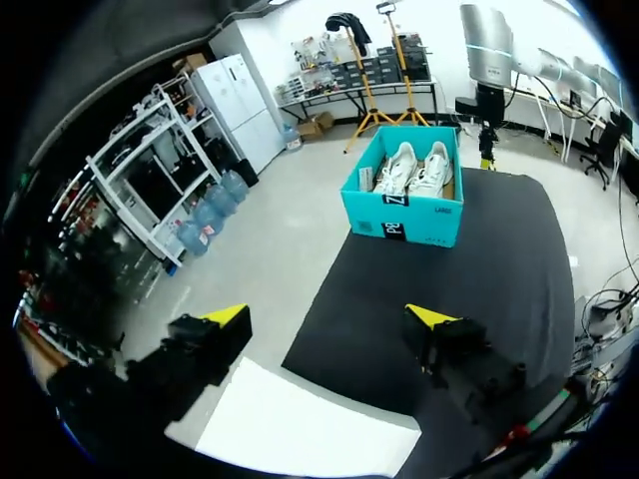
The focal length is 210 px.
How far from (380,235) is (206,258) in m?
2.130

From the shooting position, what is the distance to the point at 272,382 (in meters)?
0.261

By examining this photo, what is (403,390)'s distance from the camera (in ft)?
0.987

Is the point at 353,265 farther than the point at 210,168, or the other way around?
the point at 210,168

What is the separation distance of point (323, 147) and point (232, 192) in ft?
4.698

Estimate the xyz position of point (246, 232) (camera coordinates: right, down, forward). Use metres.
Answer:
(-0.829, -0.027, 2.127)

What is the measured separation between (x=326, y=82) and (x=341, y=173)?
1616mm

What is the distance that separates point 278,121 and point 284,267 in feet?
8.412

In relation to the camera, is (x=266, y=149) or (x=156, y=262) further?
(x=266, y=149)

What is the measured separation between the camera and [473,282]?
38.7 cm

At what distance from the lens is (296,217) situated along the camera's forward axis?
200.4 centimetres

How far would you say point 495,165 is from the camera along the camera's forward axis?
62.11 inches

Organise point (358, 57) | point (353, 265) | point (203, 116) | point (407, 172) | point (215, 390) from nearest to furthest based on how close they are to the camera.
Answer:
1. point (353, 265)
2. point (407, 172)
3. point (215, 390)
4. point (358, 57)
5. point (203, 116)

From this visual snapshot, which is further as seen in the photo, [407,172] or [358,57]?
[358,57]

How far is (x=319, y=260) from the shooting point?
5.164ft

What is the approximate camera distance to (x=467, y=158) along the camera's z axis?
5.859 ft

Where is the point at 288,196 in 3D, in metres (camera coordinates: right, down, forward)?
(-0.404, -0.429, 2.295)

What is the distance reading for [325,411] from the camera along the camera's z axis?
213 mm

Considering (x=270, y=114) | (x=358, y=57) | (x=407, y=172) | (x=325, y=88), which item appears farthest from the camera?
(x=270, y=114)

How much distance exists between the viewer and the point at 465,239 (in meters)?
0.465

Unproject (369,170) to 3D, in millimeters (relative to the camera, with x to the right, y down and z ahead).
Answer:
(145, -205, 636)

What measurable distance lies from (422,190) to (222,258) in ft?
6.538

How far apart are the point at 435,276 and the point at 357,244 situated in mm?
229
